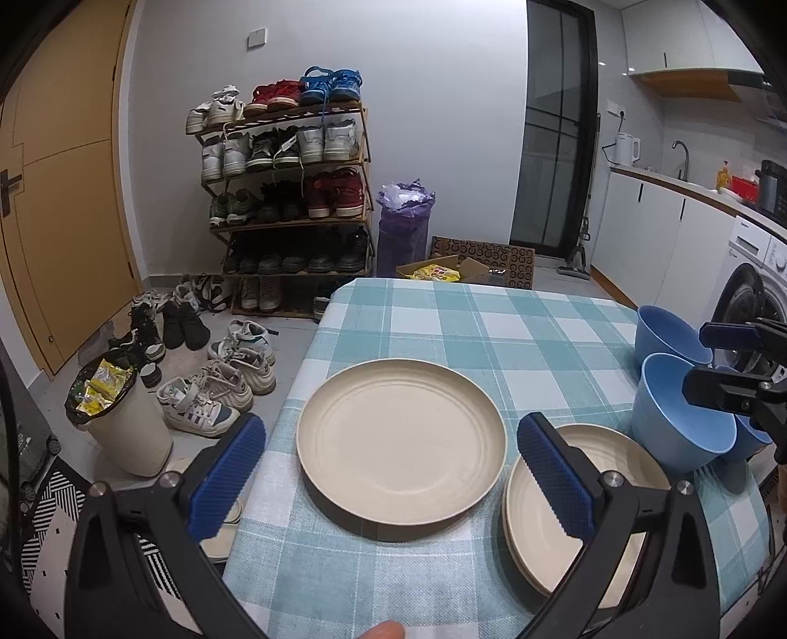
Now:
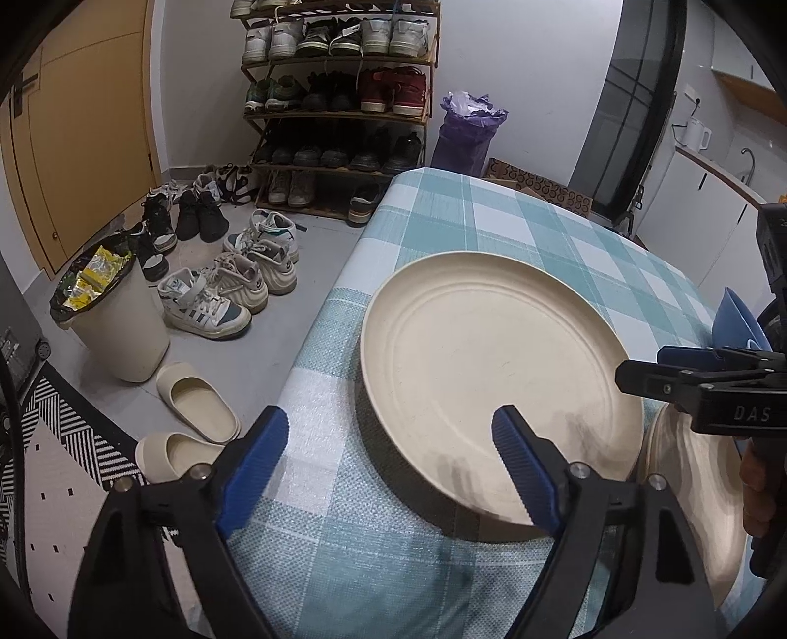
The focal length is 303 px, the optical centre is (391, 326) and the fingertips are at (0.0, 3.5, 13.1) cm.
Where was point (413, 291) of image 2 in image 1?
[334, 395]
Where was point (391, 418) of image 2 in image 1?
[318, 478]
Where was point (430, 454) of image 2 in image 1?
[342, 492]
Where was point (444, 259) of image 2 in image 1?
[355, 369]
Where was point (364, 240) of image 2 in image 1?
[305, 360]
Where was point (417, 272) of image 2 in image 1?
[336, 382]
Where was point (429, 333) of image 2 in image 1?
[344, 422]
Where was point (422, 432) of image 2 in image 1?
[341, 482]
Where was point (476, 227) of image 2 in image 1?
[391, 331]
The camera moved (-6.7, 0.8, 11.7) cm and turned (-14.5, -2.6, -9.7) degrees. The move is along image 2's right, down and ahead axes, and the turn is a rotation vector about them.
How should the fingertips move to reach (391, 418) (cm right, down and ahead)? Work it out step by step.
In image 1: (318, 478)
Lens distortion: too large to triangulate
Estimated depth ≈ 13.6 cm
Right of the camera ≈ 0.0 cm
Down from the camera ≈ 4.3 cm
From the fingertips = (right, down, depth) − fingertips = (0.0, 4.3, 13.6) − (0.0, 3.5, 13.1) = (0.0, 0.8, 0.5) cm
Would closing now pinch that exact spot? yes
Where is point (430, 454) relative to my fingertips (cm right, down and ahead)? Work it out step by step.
In image 1: (342, 492)
Lens distortion: too large to triangulate
Estimated depth ≈ 13.5 cm
Right of the camera ≈ 1.9 cm
Down from the camera ≈ 6.2 cm
From the fingertips = (right, down, depth) − fingertips = (1.9, 6.2, 13.5) − (0.0, 3.5, 13.1) = (1.9, 2.7, 0.4) cm
Would closing now pinch that exact spot? no
